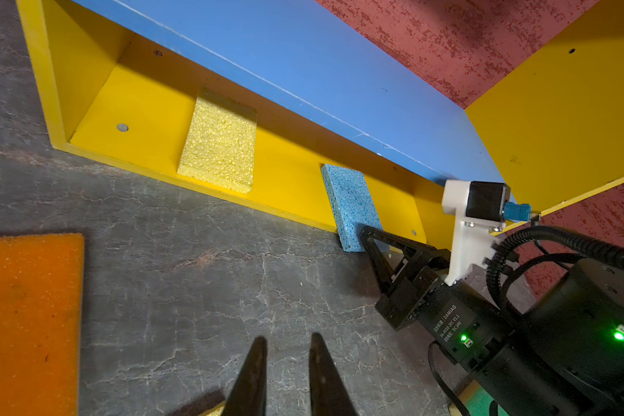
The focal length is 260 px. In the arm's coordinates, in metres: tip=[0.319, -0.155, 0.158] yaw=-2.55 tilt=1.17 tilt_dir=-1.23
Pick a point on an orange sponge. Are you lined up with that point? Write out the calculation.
Orange sponge: at (1, 322)
Where the gripper would land, going straight down: (189, 376)
Error right in the image: about -0.116 m
Error up in the image: about 0.020 m
Image right, in the arm's axes = (cos(yaw), sin(yaw)) = (cos(-2.55), sin(-2.55)) = (-0.830, -0.558)
Image up, in the arm's axes = (-sin(yaw), cos(yaw)) = (0.558, -0.830)
Move = error right * image right + error up * image up = -0.116 * (-0.830, -0.558) + 0.020 * (0.558, -0.830) = (0.107, 0.048) m
Target = tip + move = (0.319, -0.155) + (0.107, 0.048) = (0.426, -0.107) m
Length of the move = sqrt(0.107^2 + 0.048^2) = 0.117 m
Lined up (within 0.02 m)? 0.117 >= 0.02, so no
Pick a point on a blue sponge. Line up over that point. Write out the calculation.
Blue sponge: at (349, 206)
Where the gripper would land, going straight down: (189, 376)
Error right in the image: about 0.164 m
Error up in the image: about 0.187 m
Image right, in the arm's axes = (cos(yaw), sin(yaw)) = (cos(-2.55), sin(-2.55)) = (-0.830, -0.558)
Image up, in the arm's axes = (-sin(yaw), cos(yaw)) = (0.558, -0.830)
Move = error right * image right + error up * image up = 0.164 * (-0.830, -0.558) + 0.187 * (0.558, -0.830) = (-0.032, -0.247) m
Target = tip + move = (0.319, -0.155) + (-0.032, -0.247) = (0.287, -0.402) m
Length of the move = sqrt((-0.032)^2 + (-0.247)^2) = 0.249 m
Lined up already (within 0.02 m)? 0.249 >= 0.02, so no
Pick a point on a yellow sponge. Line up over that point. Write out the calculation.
Yellow sponge: at (219, 143)
Where the gripper would land, going straight down: (189, 376)
Error right in the image: about -0.021 m (measured in the arm's xy plane; from this camera angle, the point appears right of the landing spot)
Error up in the image: about 0.202 m
Image right, in the arm's axes = (cos(yaw), sin(yaw)) = (cos(-2.55), sin(-2.55)) = (-0.830, -0.558)
Image up, in the arm's axes = (-sin(yaw), cos(yaw)) = (0.558, -0.830)
Move = error right * image right + error up * image up = -0.021 * (-0.830, -0.558) + 0.202 * (0.558, -0.830) = (0.130, -0.156) m
Target = tip + move = (0.319, -0.155) + (0.130, -0.156) = (0.449, -0.311) m
Length of the move = sqrt(0.130^2 + (-0.156)^2) = 0.203 m
Lined up already (within 0.02 m)? 0.203 >= 0.02, so no
